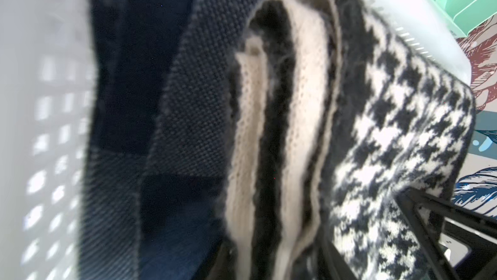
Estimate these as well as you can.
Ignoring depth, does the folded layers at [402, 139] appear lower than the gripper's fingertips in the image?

No.

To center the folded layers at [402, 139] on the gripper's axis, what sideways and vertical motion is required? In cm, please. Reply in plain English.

The end effector points straight at the folded layers at [402, 139] after shifting 6.7 cm right and 3.3 cm up.

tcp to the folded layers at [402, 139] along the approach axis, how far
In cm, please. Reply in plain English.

Counting only the direction the gripper points, the folded layers at [402, 139] is ahead of the jaw tips by 3.5 cm.

